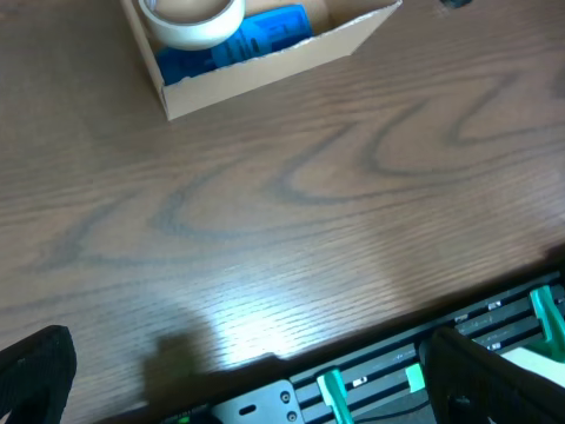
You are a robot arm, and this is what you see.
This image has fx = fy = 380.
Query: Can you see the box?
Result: yes
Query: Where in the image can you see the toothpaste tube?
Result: toothpaste tube not found
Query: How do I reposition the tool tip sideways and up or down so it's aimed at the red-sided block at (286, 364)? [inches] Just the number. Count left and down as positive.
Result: not in this picture
